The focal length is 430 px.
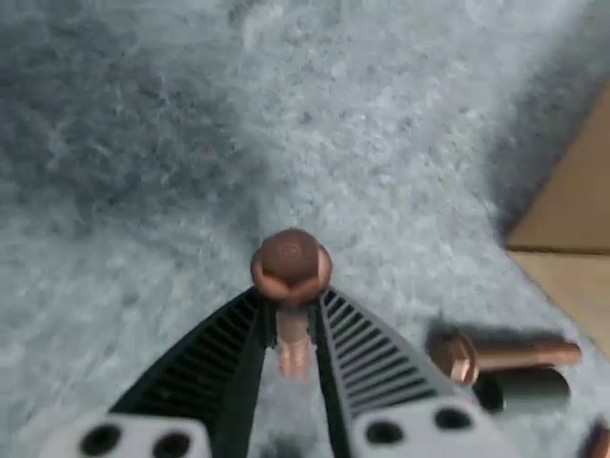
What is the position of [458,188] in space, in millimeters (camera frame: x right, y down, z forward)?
(66, -17, 185)

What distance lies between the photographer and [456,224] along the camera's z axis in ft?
0.60

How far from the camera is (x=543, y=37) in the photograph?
206 mm

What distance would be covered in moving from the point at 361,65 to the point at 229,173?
0.07 m

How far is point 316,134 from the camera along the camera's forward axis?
6.65 inches

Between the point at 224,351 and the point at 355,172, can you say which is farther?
the point at 355,172

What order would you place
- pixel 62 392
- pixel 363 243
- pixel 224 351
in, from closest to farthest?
pixel 224 351
pixel 62 392
pixel 363 243

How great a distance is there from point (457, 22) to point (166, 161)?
0.14 m

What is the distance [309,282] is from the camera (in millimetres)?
110

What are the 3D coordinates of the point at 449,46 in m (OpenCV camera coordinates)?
(0.063, -0.080, 0.190)

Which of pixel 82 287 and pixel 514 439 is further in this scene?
pixel 514 439

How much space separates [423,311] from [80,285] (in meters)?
0.13

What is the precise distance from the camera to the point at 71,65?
0.15m

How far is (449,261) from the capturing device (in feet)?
0.59

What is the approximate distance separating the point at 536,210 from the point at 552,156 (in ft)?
0.11

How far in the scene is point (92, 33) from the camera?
0.15 metres

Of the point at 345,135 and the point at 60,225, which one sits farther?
the point at 345,135

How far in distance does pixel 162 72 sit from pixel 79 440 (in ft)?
0.41

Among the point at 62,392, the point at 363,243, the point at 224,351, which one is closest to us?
the point at 224,351

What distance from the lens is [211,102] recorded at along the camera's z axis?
0.520ft

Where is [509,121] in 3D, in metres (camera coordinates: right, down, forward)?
(0.092, -0.049, 0.196)

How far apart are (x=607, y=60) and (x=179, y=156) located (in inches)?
8.52

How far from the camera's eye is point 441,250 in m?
0.18
